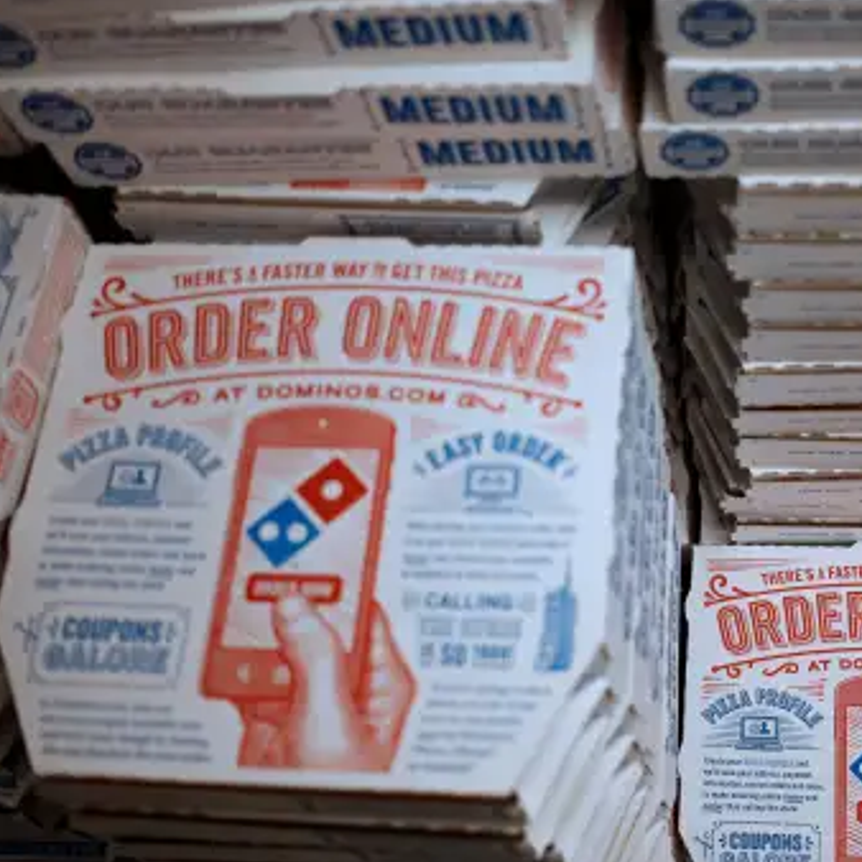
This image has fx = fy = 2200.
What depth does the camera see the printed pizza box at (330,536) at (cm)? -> 115.0
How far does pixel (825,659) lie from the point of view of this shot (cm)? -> 152.3
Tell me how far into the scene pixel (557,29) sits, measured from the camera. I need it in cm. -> 115.8
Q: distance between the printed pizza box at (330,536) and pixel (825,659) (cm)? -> 48.0
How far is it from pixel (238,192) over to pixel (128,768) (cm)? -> 34.1
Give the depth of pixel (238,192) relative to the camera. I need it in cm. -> 126.0
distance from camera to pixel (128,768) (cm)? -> 112.2
